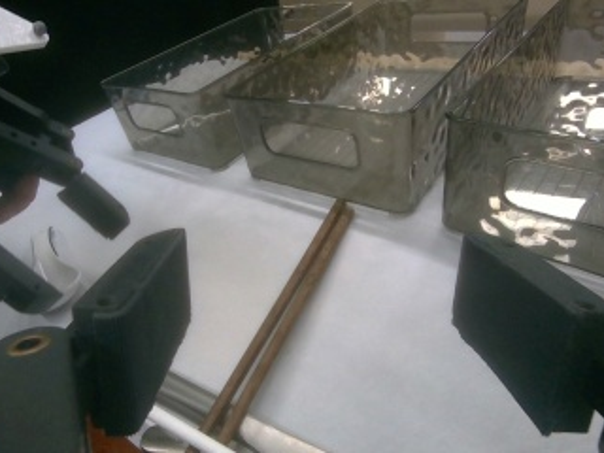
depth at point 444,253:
25.3 centimetres
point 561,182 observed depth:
21.4 centimetres
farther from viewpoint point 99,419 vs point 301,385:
point 301,385
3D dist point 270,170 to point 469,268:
25.9 centimetres
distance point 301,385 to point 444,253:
11.9 centimetres
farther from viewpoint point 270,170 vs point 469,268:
point 270,170
